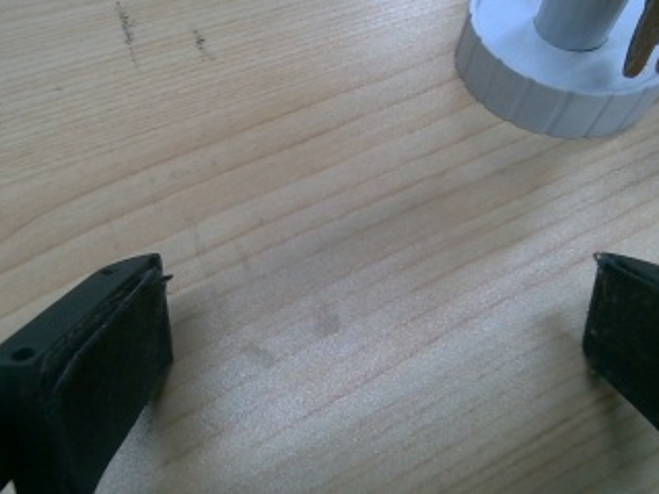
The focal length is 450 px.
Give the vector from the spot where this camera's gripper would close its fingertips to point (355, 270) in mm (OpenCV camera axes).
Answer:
(-3, -2, -9)

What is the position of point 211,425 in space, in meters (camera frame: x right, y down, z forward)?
(-0.024, 0.036, 0.090)

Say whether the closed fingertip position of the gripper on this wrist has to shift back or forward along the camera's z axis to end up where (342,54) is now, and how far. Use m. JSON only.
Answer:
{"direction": "forward", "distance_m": 0.025}

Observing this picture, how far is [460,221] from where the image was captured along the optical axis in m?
0.11

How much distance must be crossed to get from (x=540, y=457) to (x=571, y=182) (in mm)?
68

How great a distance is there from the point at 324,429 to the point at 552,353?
5.1 cm

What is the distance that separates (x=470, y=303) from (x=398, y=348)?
0.02 m

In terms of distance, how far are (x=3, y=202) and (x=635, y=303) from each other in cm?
14.3

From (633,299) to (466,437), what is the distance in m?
0.04

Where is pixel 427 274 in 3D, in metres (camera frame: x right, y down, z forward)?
(0.023, 0.006, 0.104)

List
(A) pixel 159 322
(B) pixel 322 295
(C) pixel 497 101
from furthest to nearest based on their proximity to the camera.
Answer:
(C) pixel 497 101, (B) pixel 322 295, (A) pixel 159 322

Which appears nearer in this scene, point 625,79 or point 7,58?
point 625,79

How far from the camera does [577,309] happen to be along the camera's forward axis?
100mm

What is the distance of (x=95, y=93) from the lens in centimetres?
13.2

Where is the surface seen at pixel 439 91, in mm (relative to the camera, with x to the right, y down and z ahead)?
(32, -45, 131)

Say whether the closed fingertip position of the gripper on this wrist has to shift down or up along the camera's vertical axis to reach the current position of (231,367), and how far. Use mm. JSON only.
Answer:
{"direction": "down", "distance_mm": 18}

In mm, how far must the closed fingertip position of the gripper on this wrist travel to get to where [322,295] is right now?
16

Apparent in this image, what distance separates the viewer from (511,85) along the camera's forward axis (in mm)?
118

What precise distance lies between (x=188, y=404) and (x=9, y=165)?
0.08 m

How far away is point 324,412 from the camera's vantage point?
0.09m

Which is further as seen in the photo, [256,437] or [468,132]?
[468,132]

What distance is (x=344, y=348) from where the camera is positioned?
96 mm

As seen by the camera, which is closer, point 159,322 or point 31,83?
point 159,322

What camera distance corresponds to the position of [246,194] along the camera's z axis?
4.53 inches

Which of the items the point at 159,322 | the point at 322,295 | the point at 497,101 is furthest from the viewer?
the point at 497,101

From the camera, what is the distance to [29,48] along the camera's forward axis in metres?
0.14

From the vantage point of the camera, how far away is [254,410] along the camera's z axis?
91mm
